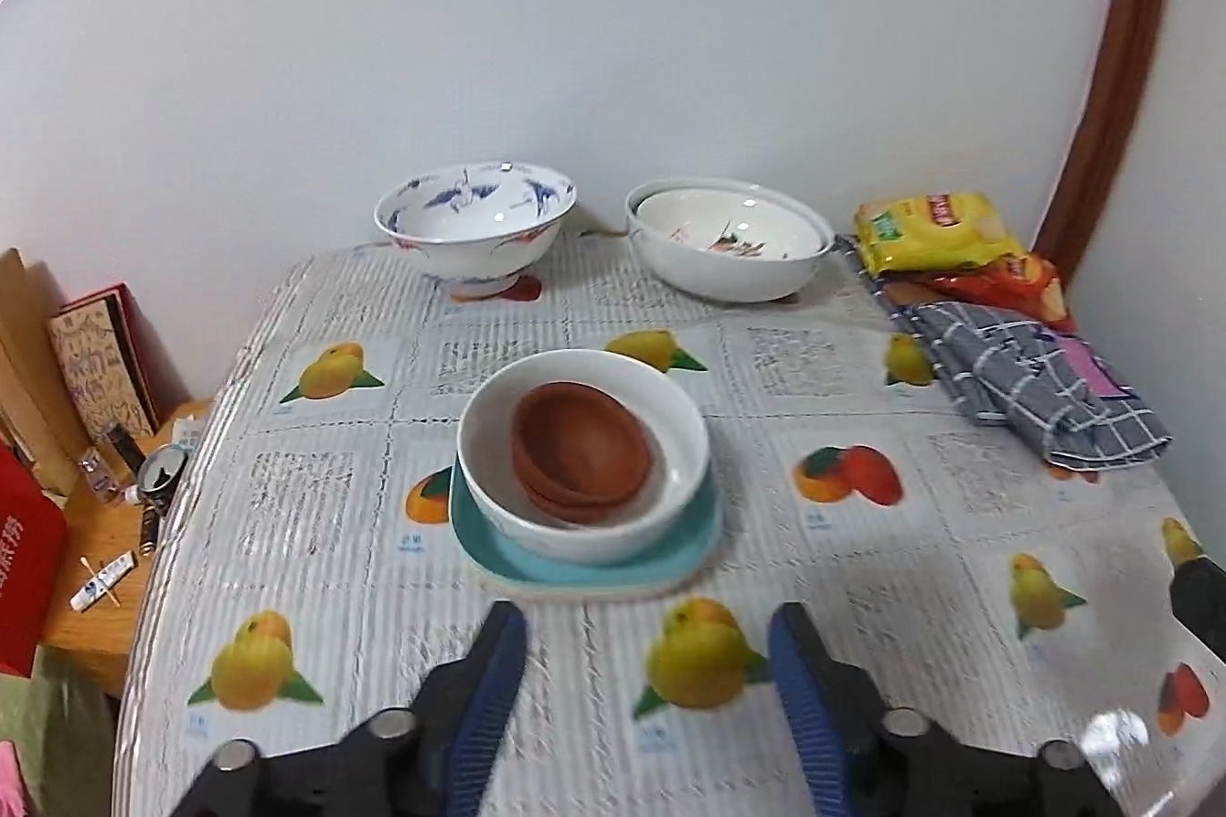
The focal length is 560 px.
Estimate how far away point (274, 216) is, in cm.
46.9
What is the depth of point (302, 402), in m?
0.36
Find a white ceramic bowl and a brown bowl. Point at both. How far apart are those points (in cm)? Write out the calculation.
White ceramic bowl: at (475, 223), depth ≈ 50.3 cm
Brown bowl: at (582, 458), depth ≈ 28.9 cm
Difference across the image ≈ 27.8 cm
Depth difference = 50.3 − 28.9 = 21.4 cm
Total distance = √(difference across the image² + depth difference²) = √(27.8² + 21.4²) = 35.1 cm
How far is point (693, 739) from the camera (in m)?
0.25
